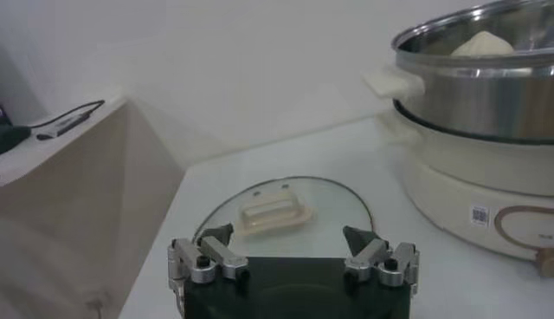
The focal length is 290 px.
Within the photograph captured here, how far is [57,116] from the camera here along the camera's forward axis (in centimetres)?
59.7

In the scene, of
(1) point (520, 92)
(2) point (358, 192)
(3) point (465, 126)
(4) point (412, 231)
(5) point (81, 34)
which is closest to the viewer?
(1) point (520, 92)

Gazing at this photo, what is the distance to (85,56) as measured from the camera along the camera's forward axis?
1.982 ft

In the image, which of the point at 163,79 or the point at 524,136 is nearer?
the point at 524,136

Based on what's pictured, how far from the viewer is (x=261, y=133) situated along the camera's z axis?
0.695m

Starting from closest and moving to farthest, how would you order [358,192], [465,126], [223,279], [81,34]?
[223,279] → [465,126] → [358,192] → [81,34]

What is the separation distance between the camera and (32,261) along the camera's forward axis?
884mm

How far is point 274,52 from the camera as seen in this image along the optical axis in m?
0.607

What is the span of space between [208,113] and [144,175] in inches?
9.95

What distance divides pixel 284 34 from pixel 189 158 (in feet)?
1.234

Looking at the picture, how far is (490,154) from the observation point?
0.257 meters

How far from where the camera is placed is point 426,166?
0.340m

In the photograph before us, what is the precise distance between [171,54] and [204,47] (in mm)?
73

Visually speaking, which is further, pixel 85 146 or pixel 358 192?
pixel 85 146

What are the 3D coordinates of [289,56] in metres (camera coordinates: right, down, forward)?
(0.024, -0.222, 0.611)

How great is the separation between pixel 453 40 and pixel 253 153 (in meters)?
0.442

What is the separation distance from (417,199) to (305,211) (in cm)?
15.4

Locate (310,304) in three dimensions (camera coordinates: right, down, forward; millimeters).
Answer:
(14, 63, 125)

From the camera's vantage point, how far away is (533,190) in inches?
9.90

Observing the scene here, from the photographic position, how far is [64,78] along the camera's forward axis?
0.625 metres

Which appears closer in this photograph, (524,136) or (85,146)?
(524,136)

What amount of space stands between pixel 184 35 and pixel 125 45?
0.129m

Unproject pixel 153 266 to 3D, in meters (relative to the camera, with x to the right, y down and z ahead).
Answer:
(-0.195, 0.165, 0.443)
